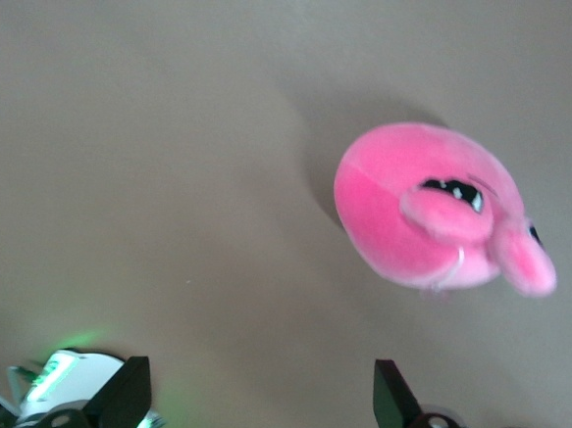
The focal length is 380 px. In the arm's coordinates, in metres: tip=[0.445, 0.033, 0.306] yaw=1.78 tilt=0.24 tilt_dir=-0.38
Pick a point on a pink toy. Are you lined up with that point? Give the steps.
Pink toy: pixel (431, 206)
Going straight down, the gripper lands at: (310, 222)
Offset right in the image ≈ 0.095 m
Offset up in the image ≈ 0.051 m
Image right, in the arm's axes = (cos(yaw), sin(yaw)) = (cos(1.78), sin(1.78)) = (-0.208, 0.978)
Image up, in the arm's axes = (-sin(yaw), cos(yaw)) = (-0.978, -0.208)
Move = offset right × image right + offset up × image up = 0.095 × (-0.208, 0.978) + 0.051 × (-0.978, -0.208) = (-0.070, 0.082) m
Goal = tip + move = (0.445, 0.033) + (-0.070, 0.082) = (0.375, 0.115) m
Distance to move = √((-0.070)² + 0.082²) = 0.108 m
Lined up (within 0.02 m)? 0.108 ≥ 0.02, so no
